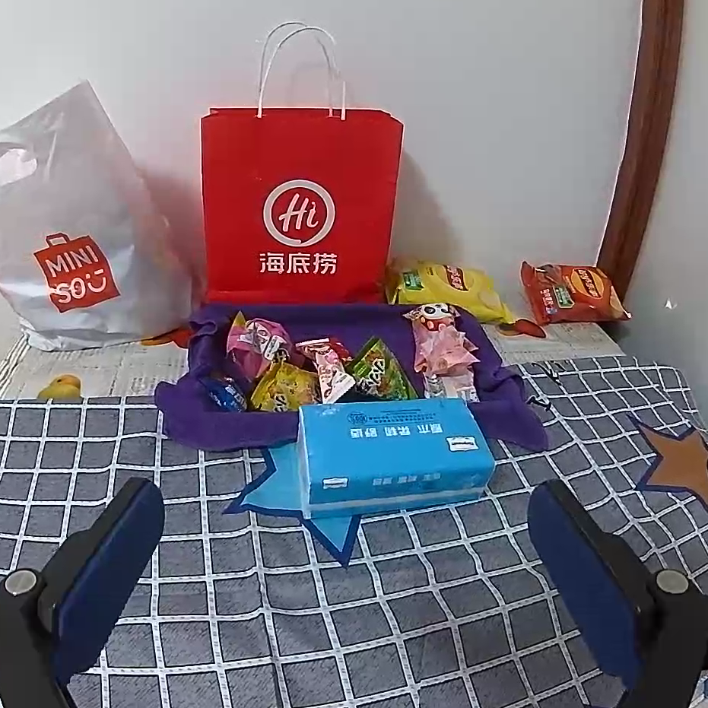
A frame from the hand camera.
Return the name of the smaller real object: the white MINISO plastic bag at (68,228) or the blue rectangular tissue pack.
the blue rectangular tissue pack
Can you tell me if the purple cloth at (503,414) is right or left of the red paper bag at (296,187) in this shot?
right
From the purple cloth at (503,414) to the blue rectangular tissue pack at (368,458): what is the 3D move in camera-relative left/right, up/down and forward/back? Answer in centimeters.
14.3 cm left; 2.0 cm down; 9.7 cm back
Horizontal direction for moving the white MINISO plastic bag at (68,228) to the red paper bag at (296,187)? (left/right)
right
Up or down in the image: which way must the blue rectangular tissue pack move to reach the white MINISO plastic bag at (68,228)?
up
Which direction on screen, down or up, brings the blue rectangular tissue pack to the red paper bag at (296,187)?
up
